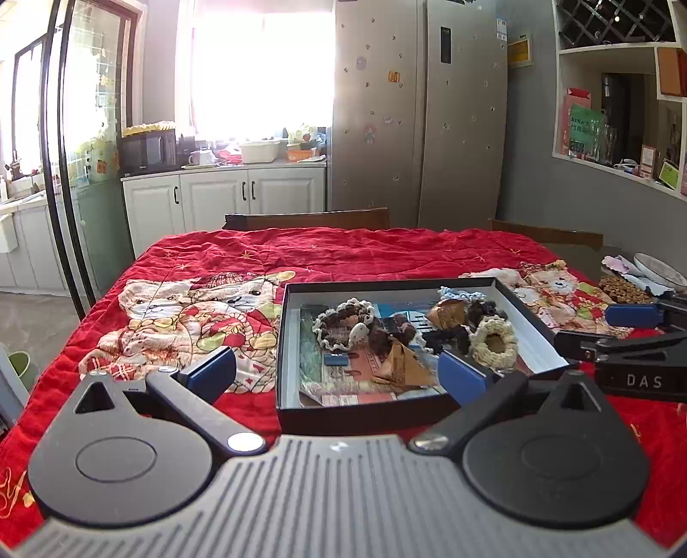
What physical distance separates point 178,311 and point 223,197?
157.5 centimetres

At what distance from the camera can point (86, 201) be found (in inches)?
61.83

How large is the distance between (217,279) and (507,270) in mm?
533

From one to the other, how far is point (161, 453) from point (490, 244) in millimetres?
768

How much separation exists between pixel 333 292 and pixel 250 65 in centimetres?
221.4

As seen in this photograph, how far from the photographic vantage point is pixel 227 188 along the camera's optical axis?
1.812 m

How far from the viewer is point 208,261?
569 millimetres

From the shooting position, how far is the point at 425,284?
1.486ft

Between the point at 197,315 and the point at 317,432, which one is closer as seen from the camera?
the point at 317,432

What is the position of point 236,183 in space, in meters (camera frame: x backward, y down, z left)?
(-1.805, -0.540, 0.622)

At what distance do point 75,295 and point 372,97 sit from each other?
1.984 meters

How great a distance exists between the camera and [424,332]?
0.357 meters

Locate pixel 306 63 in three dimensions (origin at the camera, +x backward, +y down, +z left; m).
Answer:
(-1.920, -1.493, 0.241)

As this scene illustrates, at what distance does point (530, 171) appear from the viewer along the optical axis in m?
1.355

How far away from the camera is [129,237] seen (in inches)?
77.94

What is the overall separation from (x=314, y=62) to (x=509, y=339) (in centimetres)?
226.6

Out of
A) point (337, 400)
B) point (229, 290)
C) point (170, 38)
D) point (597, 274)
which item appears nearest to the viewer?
point (337, 400)

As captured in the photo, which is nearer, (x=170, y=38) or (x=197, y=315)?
(x=197, y=315)

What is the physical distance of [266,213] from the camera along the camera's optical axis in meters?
1.892

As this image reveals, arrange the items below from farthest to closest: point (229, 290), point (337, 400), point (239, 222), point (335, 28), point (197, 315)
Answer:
point (335, 28) → point (239, 222) → point (229, 290) → point (197, 315) → point (337, 400)

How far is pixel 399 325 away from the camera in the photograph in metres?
0.359

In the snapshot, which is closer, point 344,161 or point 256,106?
point 344,161

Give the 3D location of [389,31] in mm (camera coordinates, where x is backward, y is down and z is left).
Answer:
(-1185, -1142, -232)
